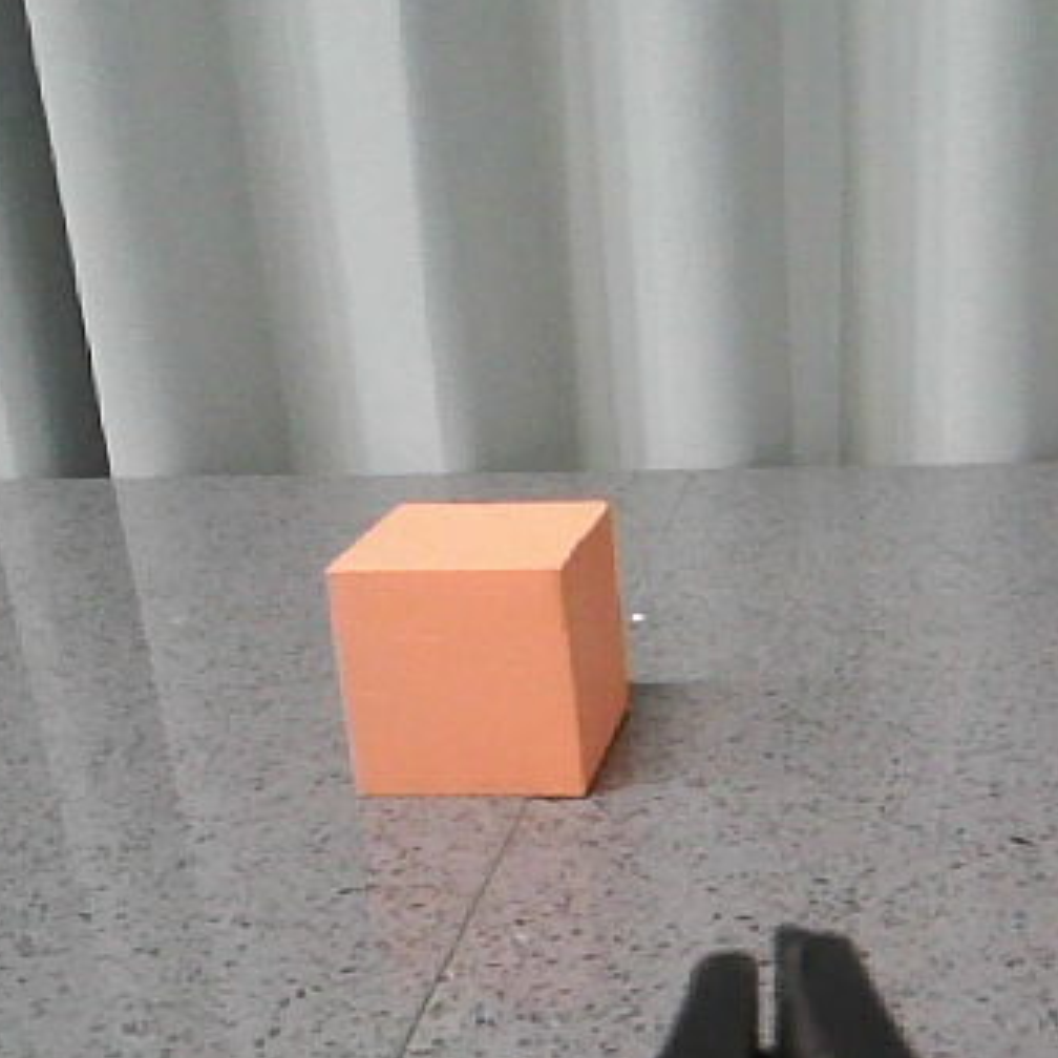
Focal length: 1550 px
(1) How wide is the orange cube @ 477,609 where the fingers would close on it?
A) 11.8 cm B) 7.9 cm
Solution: B
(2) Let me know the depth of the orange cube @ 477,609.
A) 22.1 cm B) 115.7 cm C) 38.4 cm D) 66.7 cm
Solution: C
